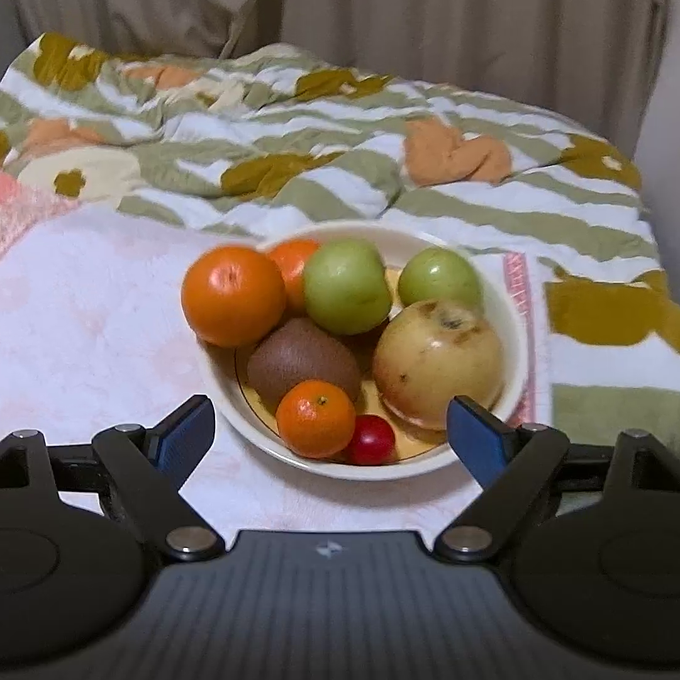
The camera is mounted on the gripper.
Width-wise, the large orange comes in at six centimetres.
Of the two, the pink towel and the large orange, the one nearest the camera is the large orange.
